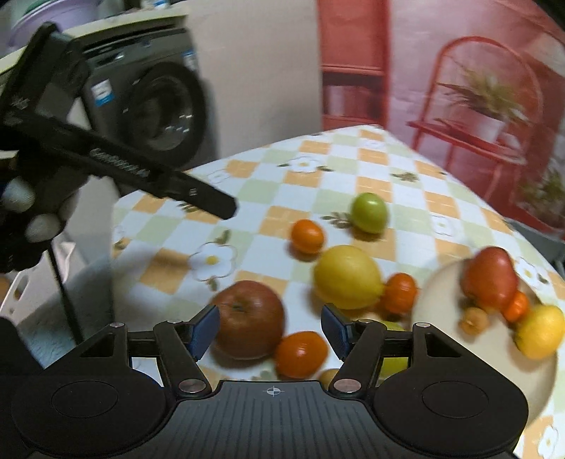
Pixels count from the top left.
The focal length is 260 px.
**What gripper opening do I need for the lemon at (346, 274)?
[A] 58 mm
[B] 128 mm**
A

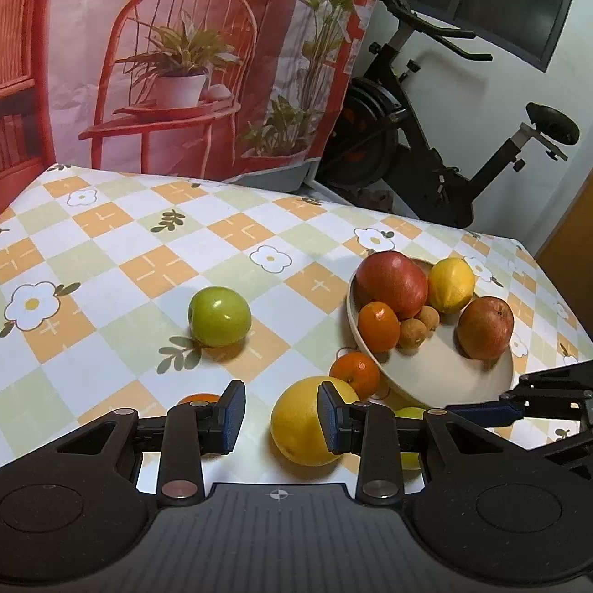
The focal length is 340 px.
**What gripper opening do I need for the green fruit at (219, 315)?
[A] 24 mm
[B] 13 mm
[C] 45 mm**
C

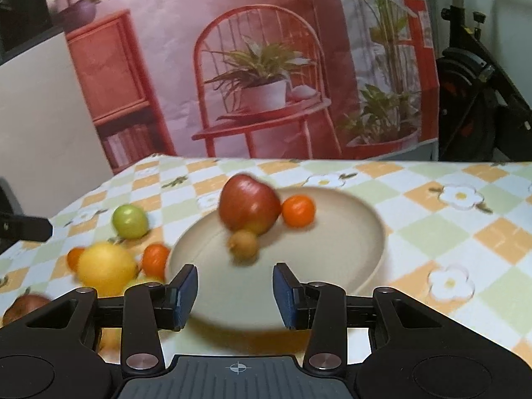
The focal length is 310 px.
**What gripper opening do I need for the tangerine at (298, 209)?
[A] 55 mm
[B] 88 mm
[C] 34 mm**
C

